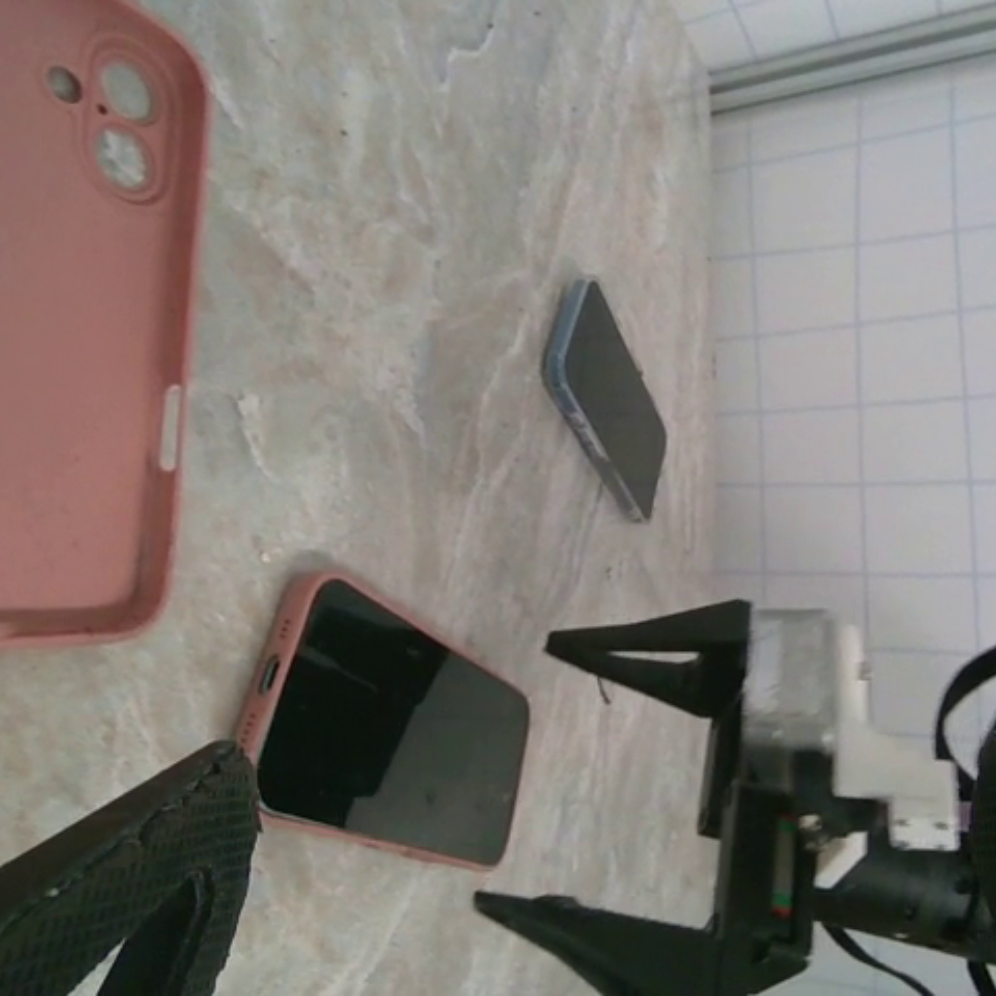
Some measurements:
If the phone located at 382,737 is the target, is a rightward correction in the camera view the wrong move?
yes
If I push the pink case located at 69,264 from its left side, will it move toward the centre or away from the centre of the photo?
toward the centre
